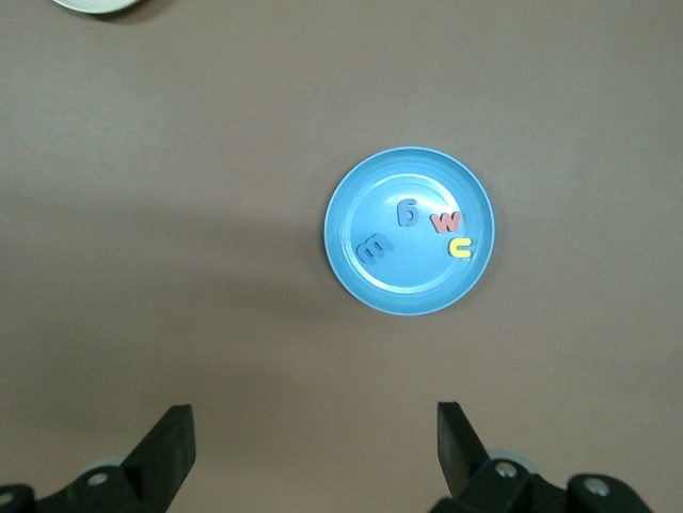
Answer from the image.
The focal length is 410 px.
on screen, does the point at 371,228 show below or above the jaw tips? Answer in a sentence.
In the camera image, the point at 371,228 is above the jaw tips.
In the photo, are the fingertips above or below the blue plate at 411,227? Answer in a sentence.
The fingertips appear below the blue plate at 411,227 in the photo.
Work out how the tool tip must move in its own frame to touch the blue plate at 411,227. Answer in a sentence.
To bring the fingertips to the blue plate at 411,227, the gripper must move 9.6 cm right, 5.8 cm up and 34.4 cm forward.
